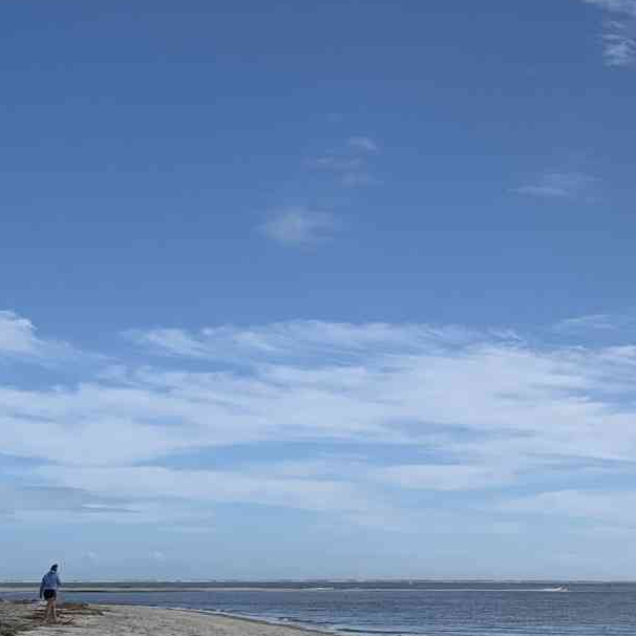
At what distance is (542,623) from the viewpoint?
250 feet

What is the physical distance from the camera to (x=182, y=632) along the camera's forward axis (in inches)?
1671

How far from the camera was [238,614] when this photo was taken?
3035 inches

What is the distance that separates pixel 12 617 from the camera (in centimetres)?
4075

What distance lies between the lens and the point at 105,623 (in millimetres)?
43373
